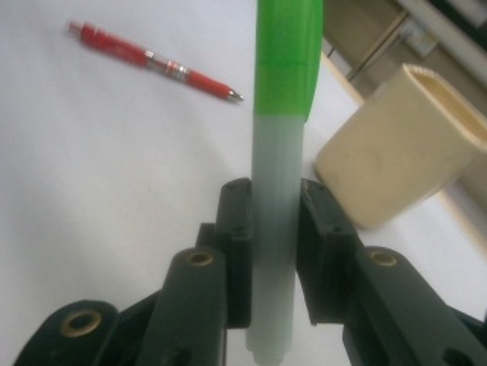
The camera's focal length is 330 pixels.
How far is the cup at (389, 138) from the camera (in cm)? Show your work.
True size ≈ 8.2 cm
Opposite edges: (360, 107), (437, 189)
Size in pixels = √((437 - 360)² + (189 - 107)²) = 112 px
Distance from the camera = focal length × true size / size in pixels = 330 × 8.2 / 112 = 24.2 cm
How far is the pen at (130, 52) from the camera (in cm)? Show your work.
True size ≈ 14.3 cm
Opposite edges: (69, 26), (238, 100)
Size in pixels = √((238 - 69)² + (100 - 26)²) = 184 px
Distance from the camera = focal length × true size / size in pixels = 330 × 14.3 / 184 = 25.6 cm
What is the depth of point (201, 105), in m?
0.275
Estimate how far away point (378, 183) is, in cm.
25.1
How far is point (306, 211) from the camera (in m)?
0.083
